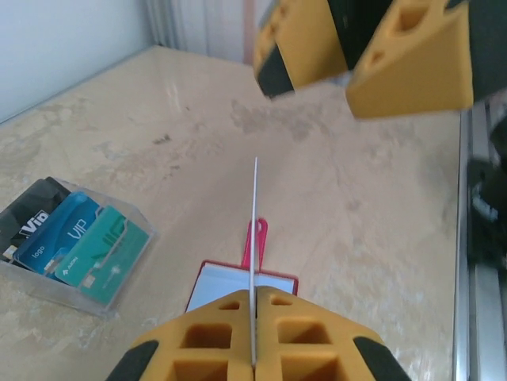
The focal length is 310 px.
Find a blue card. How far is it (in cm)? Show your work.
Position in the image: (67, 224)
Opposite edges: (32, 270), (83, 192)
Apparent size = √((83 − 32)² + (270 − 192)²) = 93 px
Real size ≈ 8.8 cm
Distance = focal length × real size / apparent size = 310 × 8.8 / 93 = 29.3 cm
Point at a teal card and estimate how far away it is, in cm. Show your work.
Position in the image: (109, 234)
Opposite edges: (80, 288), (130, 222)
Apparent size = √((130 − 80)² + (288 − 222)²) = 83 px
Real size ≈ 8.2 cm
Distance = focal length × real size / apparent size = 310 × 8.2 / 83 = 30.6 cm
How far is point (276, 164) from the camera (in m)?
0.46
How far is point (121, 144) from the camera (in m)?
0.49
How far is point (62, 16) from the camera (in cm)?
64.5
